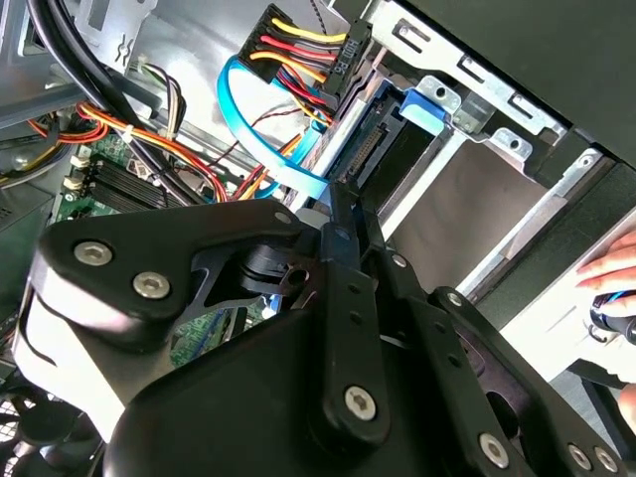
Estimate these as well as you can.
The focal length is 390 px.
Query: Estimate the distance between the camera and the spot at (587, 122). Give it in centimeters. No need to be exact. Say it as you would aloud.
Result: thirteen centimetres
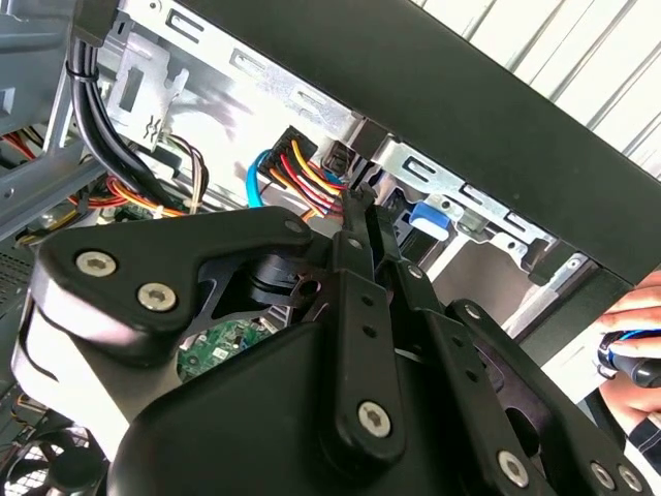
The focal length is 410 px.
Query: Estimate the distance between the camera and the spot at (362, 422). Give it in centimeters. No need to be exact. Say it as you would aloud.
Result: six centimetres
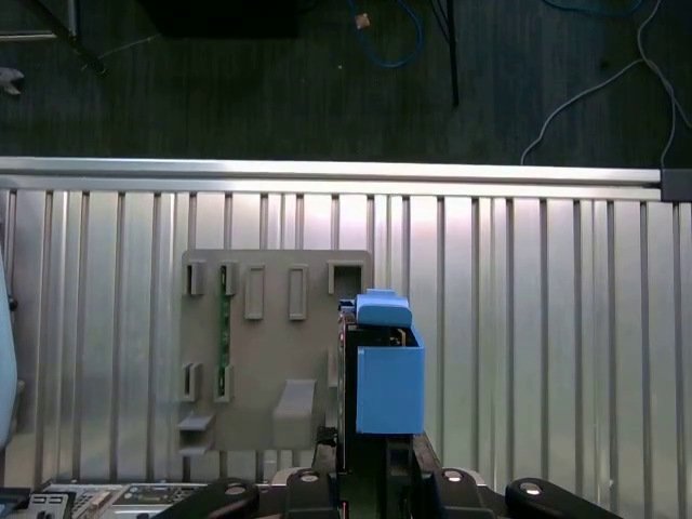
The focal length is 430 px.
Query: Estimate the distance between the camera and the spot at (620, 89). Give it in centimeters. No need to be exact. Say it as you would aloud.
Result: one hundred thirty-six centimetres
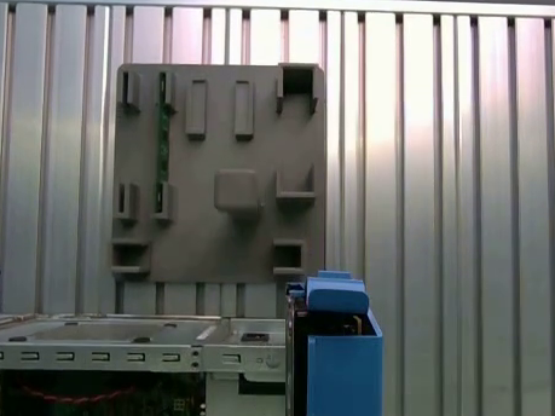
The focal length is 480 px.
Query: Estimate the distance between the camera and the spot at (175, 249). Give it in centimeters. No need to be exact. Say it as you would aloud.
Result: forty-seven centimetres
